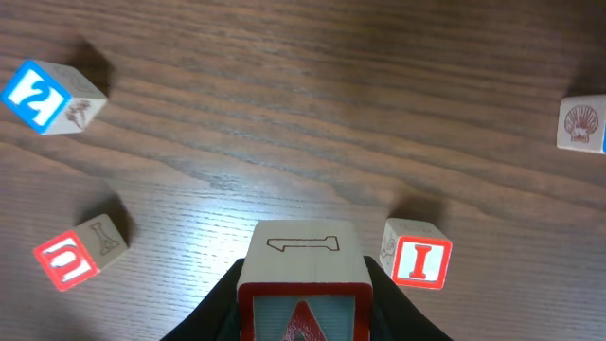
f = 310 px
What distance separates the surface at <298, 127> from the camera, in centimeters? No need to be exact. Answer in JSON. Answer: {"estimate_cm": 19}
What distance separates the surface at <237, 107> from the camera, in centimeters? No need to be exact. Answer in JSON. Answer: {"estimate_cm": 19}
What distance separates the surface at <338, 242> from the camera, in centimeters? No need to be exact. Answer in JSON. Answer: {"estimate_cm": 8}
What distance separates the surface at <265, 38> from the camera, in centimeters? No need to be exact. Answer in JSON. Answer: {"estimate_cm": 18}
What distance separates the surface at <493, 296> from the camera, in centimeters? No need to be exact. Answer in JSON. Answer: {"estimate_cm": 20}
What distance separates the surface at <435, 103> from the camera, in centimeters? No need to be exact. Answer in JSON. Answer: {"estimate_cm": 18}
